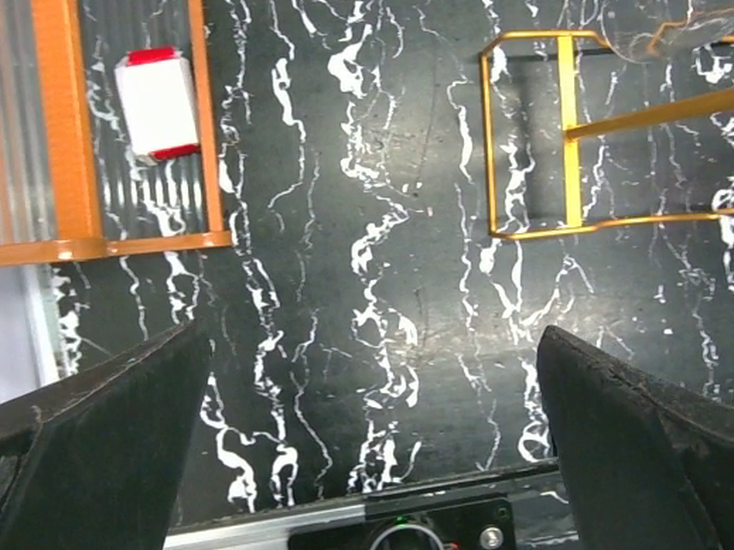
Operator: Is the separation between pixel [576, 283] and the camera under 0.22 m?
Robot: No.
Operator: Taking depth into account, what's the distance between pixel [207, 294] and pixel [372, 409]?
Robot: Straight line: 168 mm.
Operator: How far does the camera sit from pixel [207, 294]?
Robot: The camera is 454 mm from pixel [207, 294].
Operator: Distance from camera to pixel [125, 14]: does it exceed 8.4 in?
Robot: Yes.
